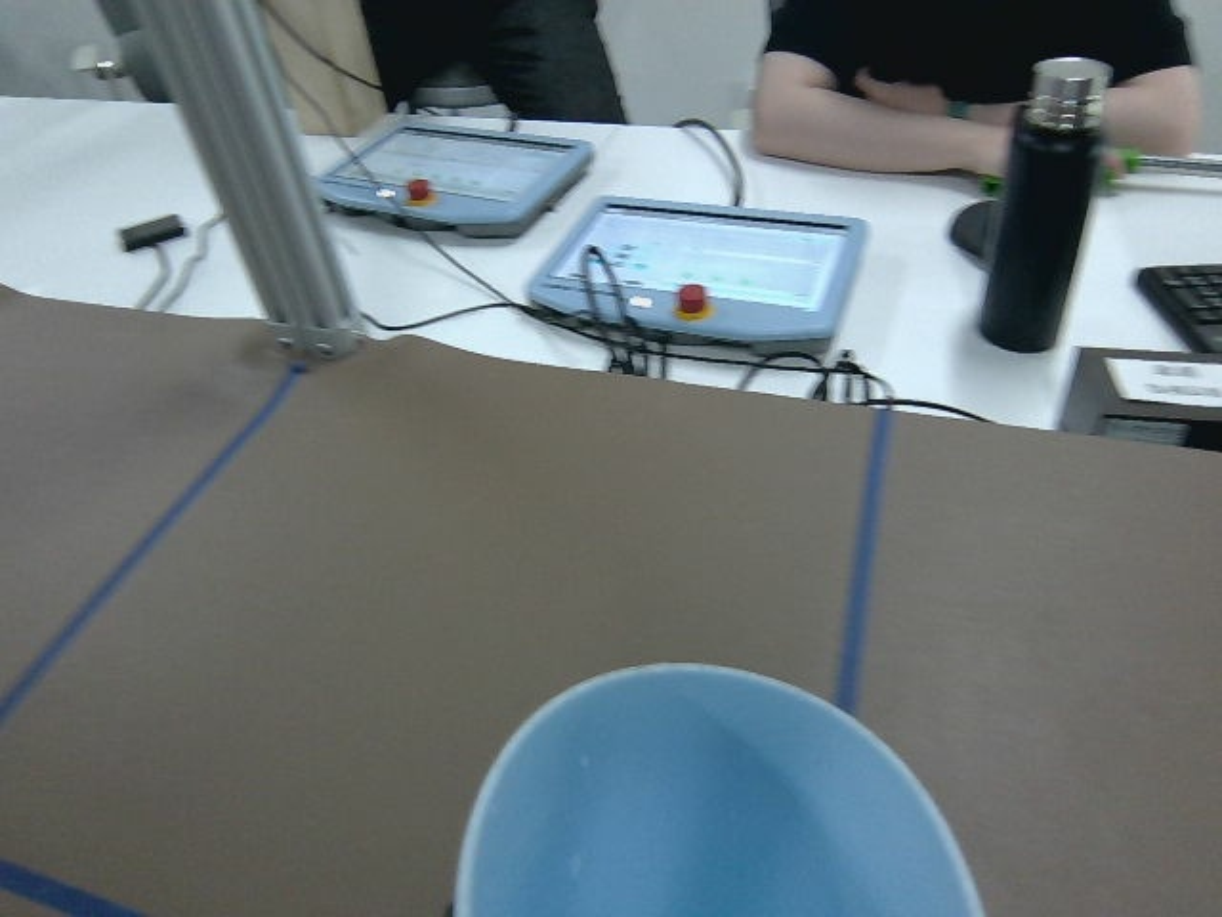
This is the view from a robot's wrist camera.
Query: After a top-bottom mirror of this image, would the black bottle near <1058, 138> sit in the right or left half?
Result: right
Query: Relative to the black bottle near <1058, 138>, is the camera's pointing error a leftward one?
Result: yes
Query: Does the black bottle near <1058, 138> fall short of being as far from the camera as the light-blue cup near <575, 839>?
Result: no
